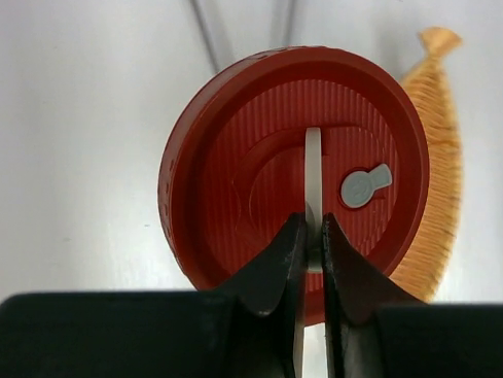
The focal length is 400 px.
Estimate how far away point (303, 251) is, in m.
0.105
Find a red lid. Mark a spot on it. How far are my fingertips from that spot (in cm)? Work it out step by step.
Where the fingertips would meet: pixel (312, 223), depth ≈ 14.9 cm
Red lid: pixel (232, 166), depth ≈ 14.5 cm
Forward = object depth - fingertip depth = 14.5 - 14.9 = -0.4 cm
Right of the fingertips ≈ -2.9 cm
Down from the fingertips ≈ -2.1 cm
Straight-line distance = sqrt(forward^2 + right^2 + down^2) = sqrt((-0.4)^2 + (-2.9)^2 + (-2.1)^2) = 3.6 cm
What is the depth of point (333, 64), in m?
0.151
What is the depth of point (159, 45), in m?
0.321
